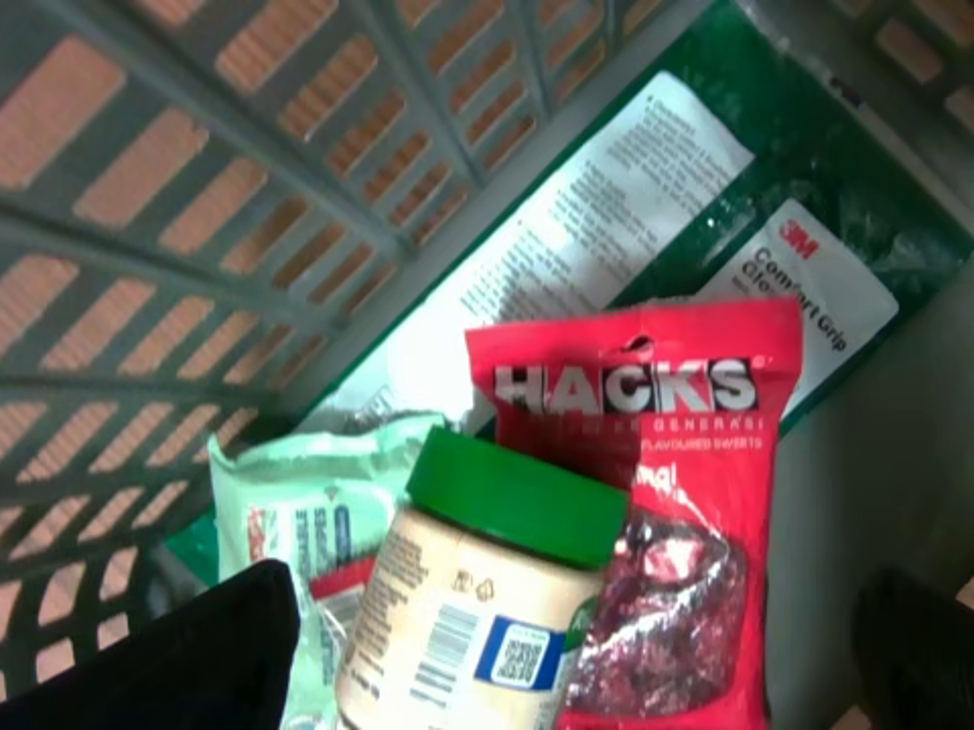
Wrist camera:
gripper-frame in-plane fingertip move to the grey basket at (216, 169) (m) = left by 0.07; up by 0.05
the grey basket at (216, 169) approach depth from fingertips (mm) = 68
